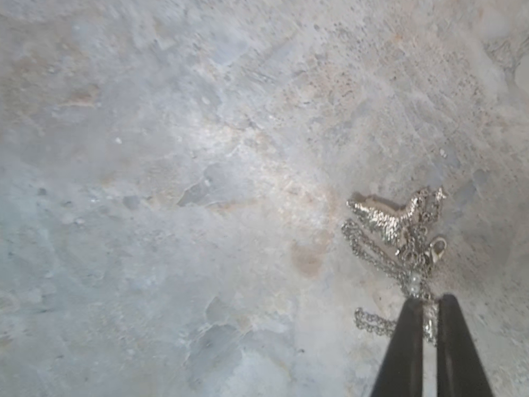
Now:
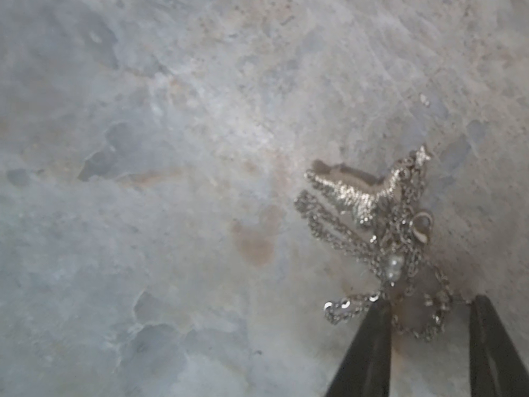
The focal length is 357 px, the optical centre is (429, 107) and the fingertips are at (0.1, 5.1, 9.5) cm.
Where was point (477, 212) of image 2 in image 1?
[479, 239]
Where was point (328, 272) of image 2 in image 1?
[363, 284]
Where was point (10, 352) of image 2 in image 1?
[100, 345]
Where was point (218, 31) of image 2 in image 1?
[296, 99]
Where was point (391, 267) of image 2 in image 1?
[412, 283]
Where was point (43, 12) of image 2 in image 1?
[170, 81]
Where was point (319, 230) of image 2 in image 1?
[358, 250]
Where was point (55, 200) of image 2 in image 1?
[157, 220]
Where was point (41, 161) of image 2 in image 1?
[151, 190]
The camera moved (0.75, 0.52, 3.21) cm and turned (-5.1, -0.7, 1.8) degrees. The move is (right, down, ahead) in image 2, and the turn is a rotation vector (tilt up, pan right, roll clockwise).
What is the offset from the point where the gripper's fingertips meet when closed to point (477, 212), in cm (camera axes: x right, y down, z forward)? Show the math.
In image 1: (479, 239)
Lens distortion: small
With the camera's turn undone = (479, 239) rotated by (5.1, 0.7, -1.8) degrees = (486, 203)
Shift in x = 486 - 477 = 9 px, too small to triangulate
Depth by eye ≈ 9.3 cm
Right of the camera ≈ 1.3 cm
Down from the camera ≈ 2.5 cm
From the fingertips = (right, down, depth) - fingertips = (1.3, 2.5, 9.3) - (0.1, 5.1, 9.5) = (1.2, -2.6, -0.2) cm
Between the fingers? no
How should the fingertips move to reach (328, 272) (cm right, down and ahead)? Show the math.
In image 1: (363, 284)
Lens distortion: small
With the camera's turn undone = (363, 284) rotated by (5.1, 0.7, -1.8) degrees = (375, 247)
Shift in x = 375 - 328 = 47 px
Pixels from centre = 375 - 429 = -54 px
Depth = (focal length * move right - pixels from centre * move ahead) / shift = (357 * 0.75 - (-54) * 3.21) / 47 = (267.75 - (-173.34)) / 47 = 441.09 / 47 = 9.4 cm
Right of the camera ≈ -2.6 cm
Down from the camera ≈ 4.0 cm
From the fingertips = (right, down, depth) - fingertips = (-2.6, 4.0, 9.4) - (0.1, 5.1, 9.5) = (-2.7, -1.1, -0.1) cm
Between the fingers? maybe
